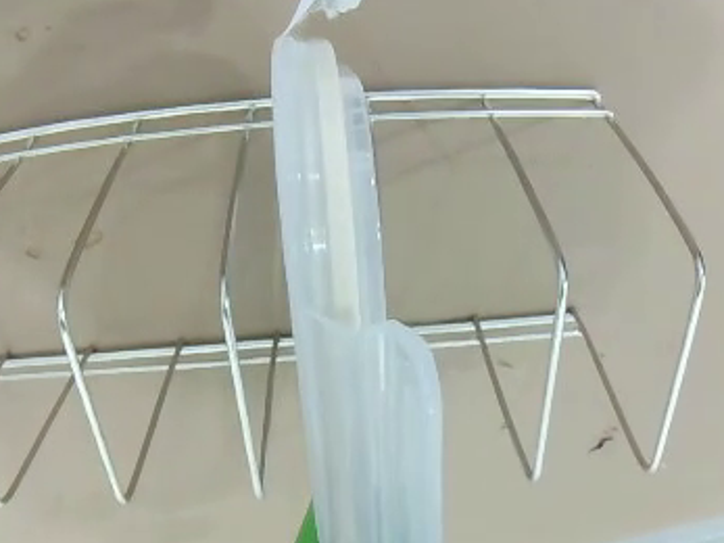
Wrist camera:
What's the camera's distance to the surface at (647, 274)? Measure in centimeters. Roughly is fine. 26 cm
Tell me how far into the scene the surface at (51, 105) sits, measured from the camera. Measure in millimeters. 241 mm
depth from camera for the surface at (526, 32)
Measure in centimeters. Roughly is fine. 23 cm
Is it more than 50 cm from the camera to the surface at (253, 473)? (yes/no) No
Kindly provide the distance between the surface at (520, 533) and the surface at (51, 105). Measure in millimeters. 260 mm
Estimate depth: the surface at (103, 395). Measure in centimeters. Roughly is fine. 29 cm
